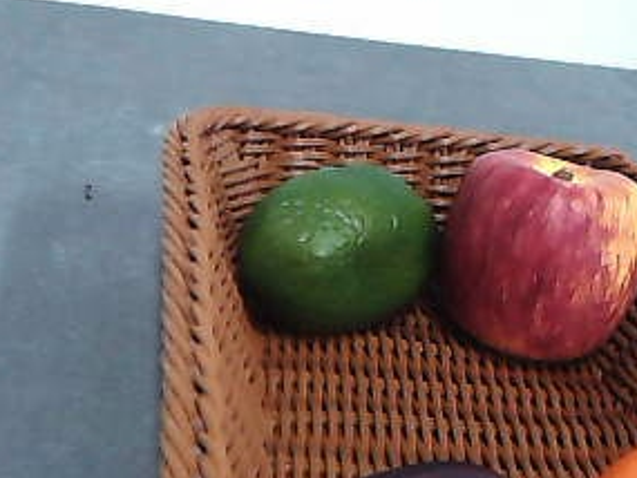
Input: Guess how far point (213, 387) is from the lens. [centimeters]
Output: ~23.8 cm
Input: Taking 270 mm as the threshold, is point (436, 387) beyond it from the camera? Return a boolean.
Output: True
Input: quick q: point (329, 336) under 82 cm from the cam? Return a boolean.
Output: True
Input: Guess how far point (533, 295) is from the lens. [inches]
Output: ~13.4 in
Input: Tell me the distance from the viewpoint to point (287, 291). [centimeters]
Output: ~33.9 cm
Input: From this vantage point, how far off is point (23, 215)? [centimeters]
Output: ~43.4 cm
